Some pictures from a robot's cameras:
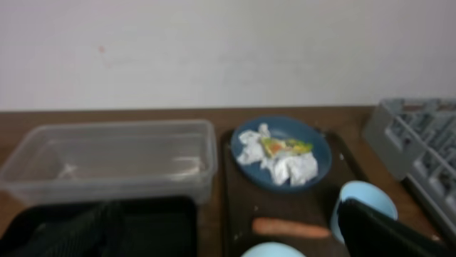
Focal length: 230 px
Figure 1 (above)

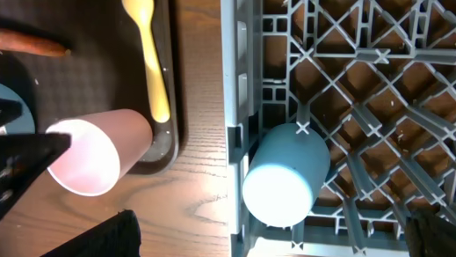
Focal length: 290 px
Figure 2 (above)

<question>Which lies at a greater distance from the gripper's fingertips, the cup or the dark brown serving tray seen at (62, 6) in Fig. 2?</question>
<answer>the dark brown serving tray</answer>
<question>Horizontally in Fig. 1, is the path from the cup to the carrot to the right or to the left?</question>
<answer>left</answer>
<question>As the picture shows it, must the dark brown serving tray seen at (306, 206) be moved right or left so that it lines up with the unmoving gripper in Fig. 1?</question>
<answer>left</answer>
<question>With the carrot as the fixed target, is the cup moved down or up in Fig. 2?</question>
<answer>up</answer>
